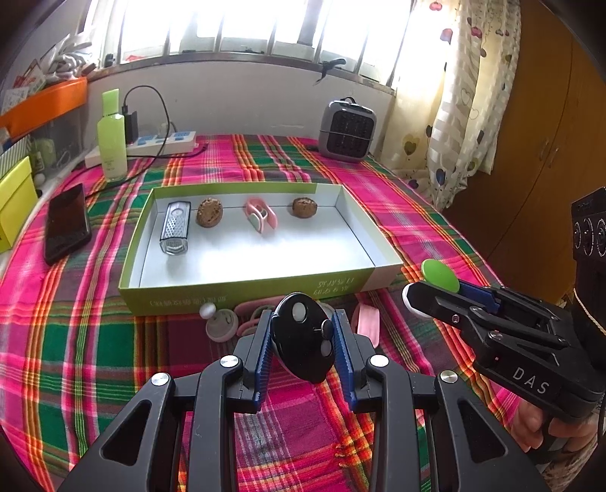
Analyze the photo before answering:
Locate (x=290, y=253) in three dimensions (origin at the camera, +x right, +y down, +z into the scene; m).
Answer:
(-0.012, -0.004, 0.235)

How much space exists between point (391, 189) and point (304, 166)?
0.177 m

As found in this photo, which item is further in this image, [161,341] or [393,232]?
[393,232]

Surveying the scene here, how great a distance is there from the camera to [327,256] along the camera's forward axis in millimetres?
243

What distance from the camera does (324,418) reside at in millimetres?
129

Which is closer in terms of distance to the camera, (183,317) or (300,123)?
(183,317)

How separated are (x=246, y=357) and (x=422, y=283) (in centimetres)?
10.8

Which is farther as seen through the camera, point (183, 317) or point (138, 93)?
point (138, 93)

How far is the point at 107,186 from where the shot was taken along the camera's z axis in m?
0.262

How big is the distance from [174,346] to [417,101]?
827 mm

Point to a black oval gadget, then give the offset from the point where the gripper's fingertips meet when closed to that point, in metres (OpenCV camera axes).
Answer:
[301, 337], offset (0.000, 0.003, -0.025)

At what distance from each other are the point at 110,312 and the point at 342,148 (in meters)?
0.485

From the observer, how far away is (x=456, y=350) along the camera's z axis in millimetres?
185

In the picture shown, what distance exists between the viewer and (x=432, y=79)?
1.570ft

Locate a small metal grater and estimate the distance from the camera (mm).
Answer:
[174,227], 194 mm

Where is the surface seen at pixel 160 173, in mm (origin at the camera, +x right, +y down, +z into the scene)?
(-228, -135, 307)

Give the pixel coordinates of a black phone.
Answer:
(66, 223)

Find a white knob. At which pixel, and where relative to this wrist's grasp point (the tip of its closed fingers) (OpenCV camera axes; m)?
(208, 310), offset (-0.061, 0.000, 0.010)

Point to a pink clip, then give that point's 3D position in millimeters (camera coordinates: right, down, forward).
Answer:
[260,216], at (-44, -43, 240)

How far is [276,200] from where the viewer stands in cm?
28.0

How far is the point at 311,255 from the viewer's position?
240 millimetres

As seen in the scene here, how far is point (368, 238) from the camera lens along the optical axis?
254 millimetres

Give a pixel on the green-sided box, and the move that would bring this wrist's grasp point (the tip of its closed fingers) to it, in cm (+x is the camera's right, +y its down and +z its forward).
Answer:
[246,290], offset (-4.0, -1.2, 3.1)
